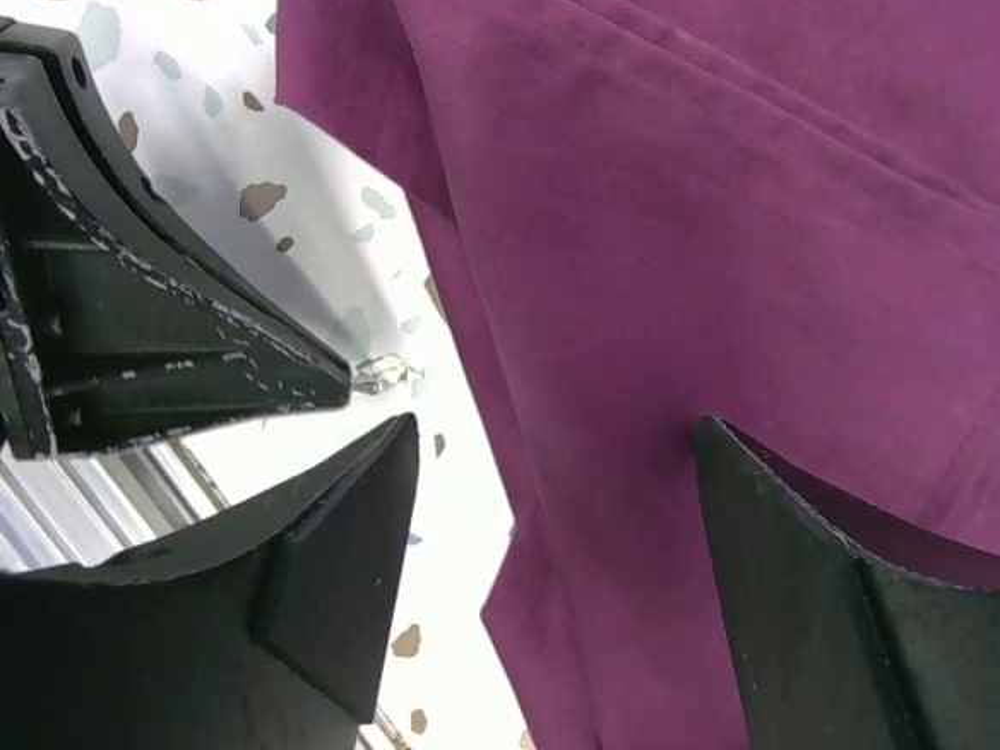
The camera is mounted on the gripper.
the fabric @ (762, 177) left or right of hand = Right
the fabric @ (762, 177) depth (from camera) = 5.0 inches
